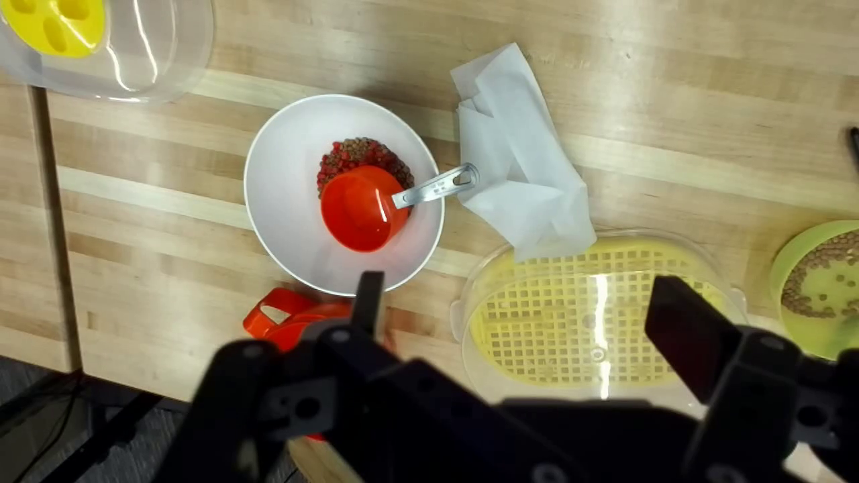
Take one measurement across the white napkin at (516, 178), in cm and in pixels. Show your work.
True size ≈ 18.5 cm
Endpoints: (462, 65), (553, 256)
Size in the image = √((553 − 462)² + (256 − 65)²) = 212 px
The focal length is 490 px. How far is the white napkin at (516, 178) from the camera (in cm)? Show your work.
Distance from the camera = focal length × true size / size in the image = 490 × 18.5 / 212 = 42.8 cm
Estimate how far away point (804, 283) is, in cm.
43.2
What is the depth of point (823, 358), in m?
0.442
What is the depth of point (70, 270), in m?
0.586
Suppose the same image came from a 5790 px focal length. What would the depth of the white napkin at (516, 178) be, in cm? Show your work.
Distance from the camera = focal length × true size / size in the image = 5790 × 18.5 / 212 = 505.3 cm
